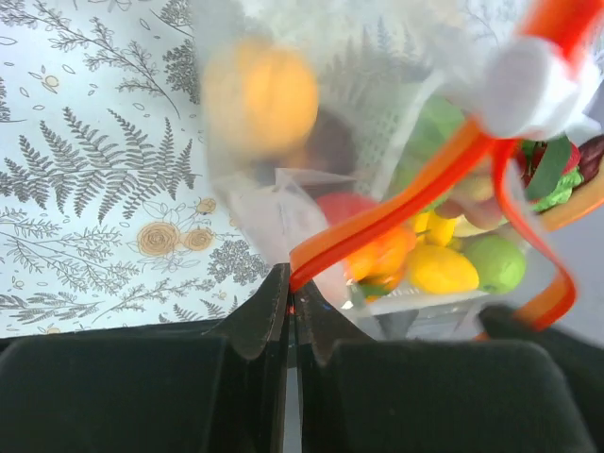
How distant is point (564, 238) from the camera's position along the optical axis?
26.18 inches

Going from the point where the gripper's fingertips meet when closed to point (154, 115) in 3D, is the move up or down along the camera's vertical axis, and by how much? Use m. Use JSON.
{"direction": "up", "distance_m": 0.112}

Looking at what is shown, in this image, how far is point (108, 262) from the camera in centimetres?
35.1

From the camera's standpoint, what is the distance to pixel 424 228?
0.46m

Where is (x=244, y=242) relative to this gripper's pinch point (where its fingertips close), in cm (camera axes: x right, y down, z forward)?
(-5.4, -0.4, 26.7)

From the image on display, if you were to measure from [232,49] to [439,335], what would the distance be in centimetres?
74.5

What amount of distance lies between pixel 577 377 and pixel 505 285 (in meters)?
0.35

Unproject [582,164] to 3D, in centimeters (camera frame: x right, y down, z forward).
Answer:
(35.6, -8.1, 45.2)

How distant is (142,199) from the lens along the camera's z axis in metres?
0.33

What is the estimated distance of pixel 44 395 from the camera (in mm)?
30

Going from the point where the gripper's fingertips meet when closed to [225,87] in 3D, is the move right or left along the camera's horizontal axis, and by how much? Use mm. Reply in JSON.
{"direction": "left", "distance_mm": 56}

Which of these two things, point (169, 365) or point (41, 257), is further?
point (41, 257)

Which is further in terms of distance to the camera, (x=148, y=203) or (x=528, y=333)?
(x=148, y=203)

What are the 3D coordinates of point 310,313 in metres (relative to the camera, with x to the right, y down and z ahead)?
(0.004, 0.021, 0.094)

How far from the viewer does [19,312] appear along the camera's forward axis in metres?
0.34

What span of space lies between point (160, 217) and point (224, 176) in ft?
0.24

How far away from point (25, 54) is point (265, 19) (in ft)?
0.57

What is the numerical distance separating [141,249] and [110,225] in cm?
4.0

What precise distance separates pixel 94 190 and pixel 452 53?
0.40 metres

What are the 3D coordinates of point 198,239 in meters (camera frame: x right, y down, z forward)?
(-0.100, 0.010, 0.386)

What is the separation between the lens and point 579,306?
25.30 inches

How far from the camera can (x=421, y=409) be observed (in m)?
0.03

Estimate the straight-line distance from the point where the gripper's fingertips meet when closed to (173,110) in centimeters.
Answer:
22.0

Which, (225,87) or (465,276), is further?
(465,276)

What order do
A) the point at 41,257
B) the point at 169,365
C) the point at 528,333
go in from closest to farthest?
the point at 169,365 < the point at 528,333 < the point at 41,257

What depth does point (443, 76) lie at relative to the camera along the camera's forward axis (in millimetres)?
289

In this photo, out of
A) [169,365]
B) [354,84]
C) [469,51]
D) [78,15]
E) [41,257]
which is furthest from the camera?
[469,51]
